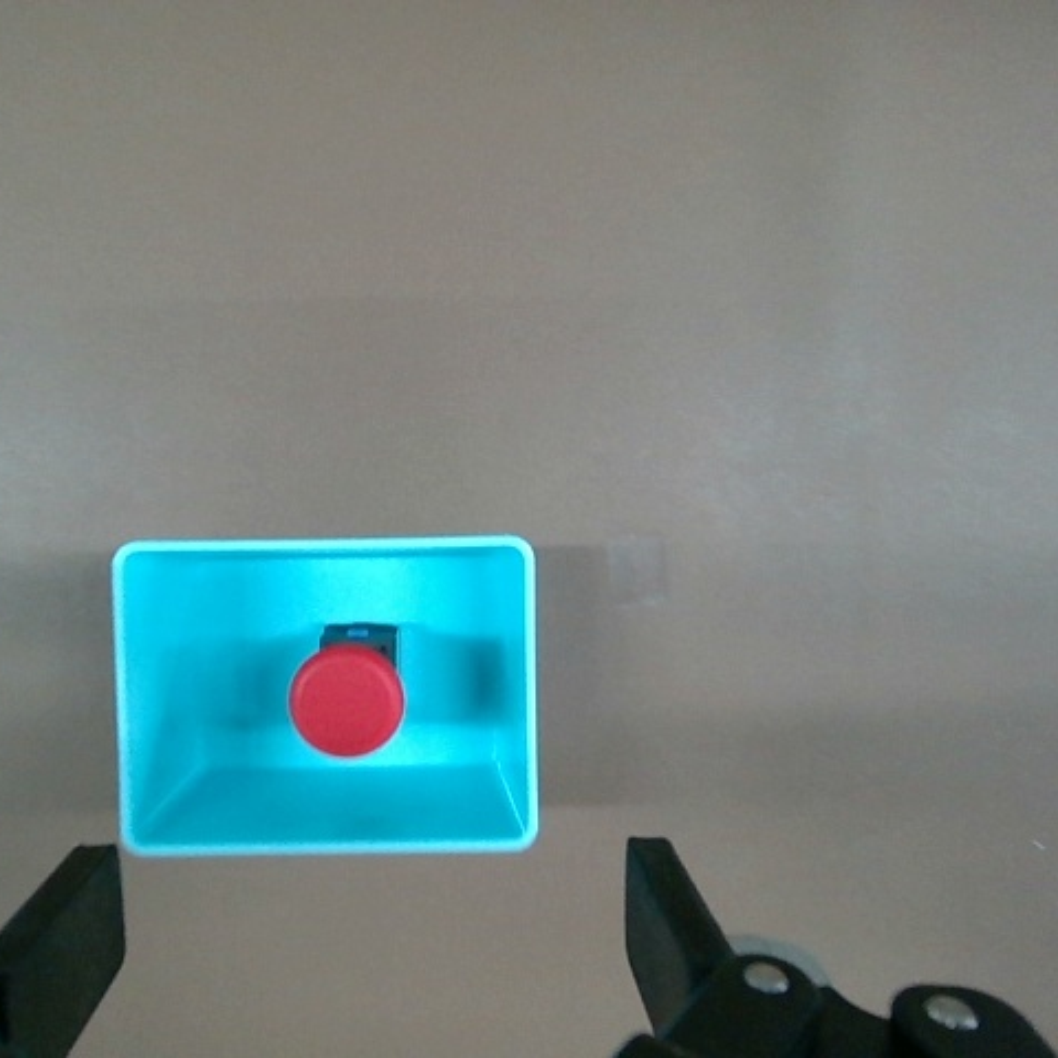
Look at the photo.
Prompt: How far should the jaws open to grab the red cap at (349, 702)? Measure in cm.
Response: 3.8 centimeters.

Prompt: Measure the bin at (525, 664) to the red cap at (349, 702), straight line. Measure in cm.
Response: 6.1 centimeters.

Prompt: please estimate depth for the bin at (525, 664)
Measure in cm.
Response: 29.3 centimeters.

